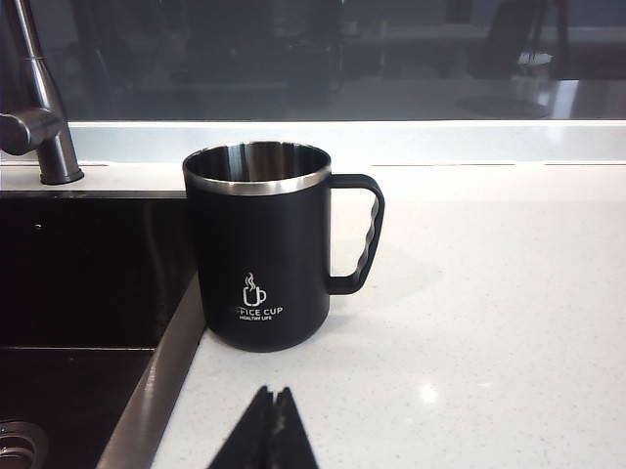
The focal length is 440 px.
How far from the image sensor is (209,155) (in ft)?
0.878

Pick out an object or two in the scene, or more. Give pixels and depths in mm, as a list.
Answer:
- mug [260,254]: 234 mm
- faucet [34,107]: 503 mm

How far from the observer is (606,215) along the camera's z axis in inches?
17.73

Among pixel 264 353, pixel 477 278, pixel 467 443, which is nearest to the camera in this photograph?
pixel 467 443

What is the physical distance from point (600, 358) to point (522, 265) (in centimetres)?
10.9

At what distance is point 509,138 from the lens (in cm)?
59.3

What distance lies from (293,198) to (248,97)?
405mm

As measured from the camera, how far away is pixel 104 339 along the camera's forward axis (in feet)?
1.770

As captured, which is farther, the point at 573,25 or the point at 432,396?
the point at 573,25

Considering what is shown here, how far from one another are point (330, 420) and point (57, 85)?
1.680 feet

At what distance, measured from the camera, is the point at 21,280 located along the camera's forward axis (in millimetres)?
507

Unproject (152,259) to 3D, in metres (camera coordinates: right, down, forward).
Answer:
(-0.186, 0.029, 0.498)

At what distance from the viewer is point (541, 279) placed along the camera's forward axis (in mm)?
340

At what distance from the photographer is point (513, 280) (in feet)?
1.112

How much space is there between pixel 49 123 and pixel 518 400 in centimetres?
53.0

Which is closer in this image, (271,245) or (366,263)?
(271,245)

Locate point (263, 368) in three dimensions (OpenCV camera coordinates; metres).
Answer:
(-0.031, 0.078, 0.254)

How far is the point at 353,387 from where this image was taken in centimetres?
24.1
